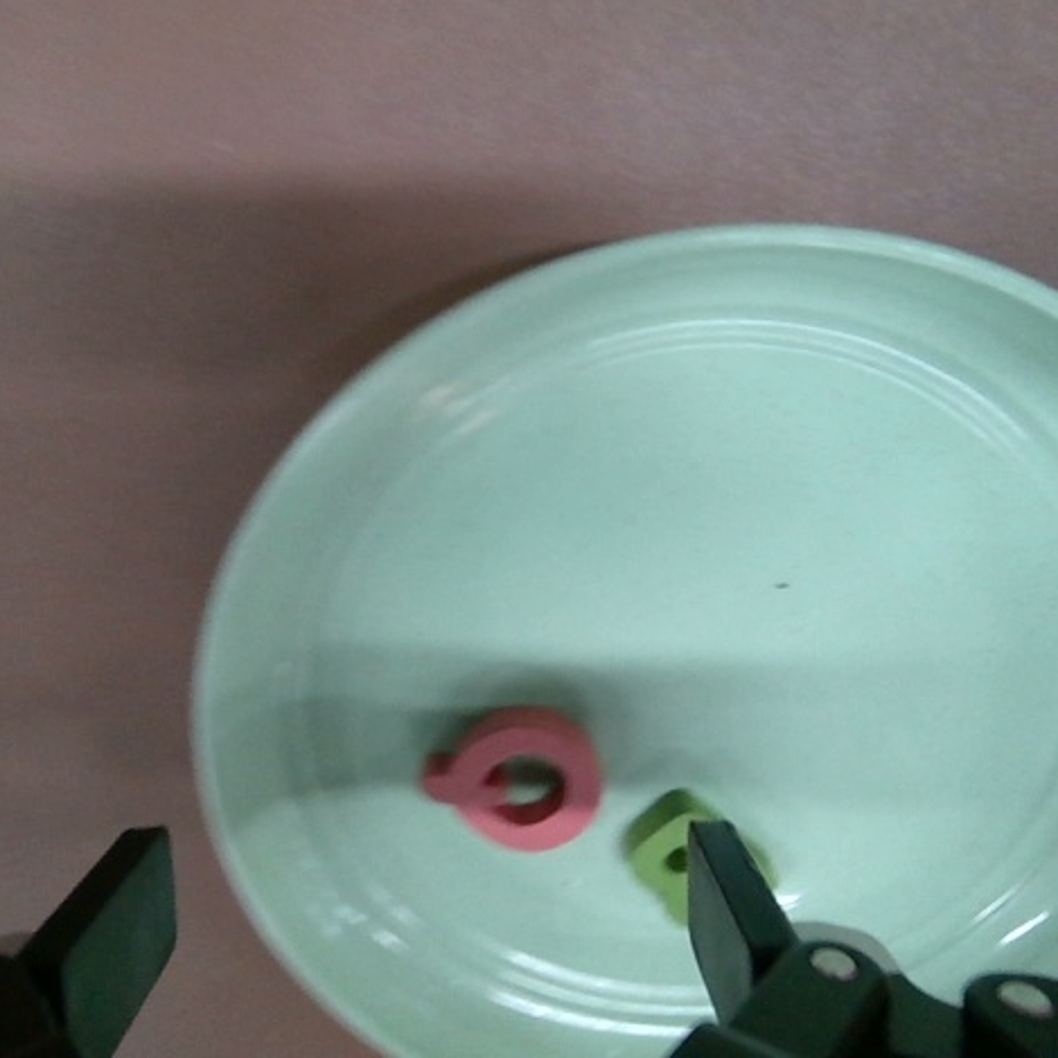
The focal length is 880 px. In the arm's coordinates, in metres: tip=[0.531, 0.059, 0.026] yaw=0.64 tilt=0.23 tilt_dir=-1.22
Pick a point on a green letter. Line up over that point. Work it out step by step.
Green letter: pixel (668, 833)
Spot straight below the gripper: (442, 770)
Gap right in the image: about 0.049 m
Gap up in the image: about -0.015 m
Image right, in the arm's axes = (cos(yaw), sin(yaw)) = (cos(0.64), sin(0.64)) = (0.802, 0.597)
Image up, in the arm's axes = (-sin(yaw), cos(yaw)) = (-0.597, 0.802)
Move = gap right * image right + gap up * image up = 0.049 * (0.802, 0.597) + (-0.015) * (-0.597, 0.802) = (0.048, 0.017) m
Goal = tip + move = (0.531, 0.059) + (0.048, 0.017) = (0.579, 0.076) m
Distance to move = sqrt(0.048^2 + 0.017^2) = 0.051 m
Lined up to begin with (within 0.02 m)? 0.051 >= 0.02, so no
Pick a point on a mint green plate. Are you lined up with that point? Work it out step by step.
Mint green plate: pixel (844, 472)
Spot straight below the gripper: (442, 770)
Gap right in the image: about 0.077 m
Gap up in the image: about 0.065 m
Image right, in the arm's axes = (cos(yaw), sin(yaw)) = (cos(0.64), sin(0.64)) = (0.802, 0.597)
Image up, in the arm's axes = (-sin(yaw), cos(yaw)) = (-0.597, 0.802)
Move = gap right * image right + gap up * image up = 0.077 * (0.802, 0.597) + 0.065 * (-0.597, 0.802) = (0.023, 0.098) m
Goal = tip + move = (0.531, 0.059) + (0.023, 0.098) = (0.554, 0.157) m
Distance to move = sqrt(0.023^2 + 0.098^2) = 0.101 m
Lined up (within 0.02 m)? 0.101 >= 0.02, so no
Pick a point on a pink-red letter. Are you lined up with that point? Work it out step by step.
Pink-red letter: pixel (515, 777)
Spot straight below the gripper: (442, 770)
Gap right in the image: about 0.016 m
Gap up in the image: about -0.004 m
Image right, in the arm's axes = (cos(yaw), sin(yaw)) = (cos(0.64), sin(0.64)) = (0.802, 0.597)
Image up, in the arm's axes = (-sin(yaw), cos(yaw)) = (-0.597, 0.802)
Move = gap right * image right + gap up * image up = 0.016 * (0.802, 0.597) + (-0.004) * (-0.597, 0.802) = (0.015, 0.006) m
Goal = tip + move = (0.531, 0.059) + (0.015, 0.006) = (0.546, 0.065) m
Distance to move = sqrt(0.015^2 + 0.006^2) = 0.016 m
Lined up (within 0.02 m)? 0.016 < 0.02, so yes
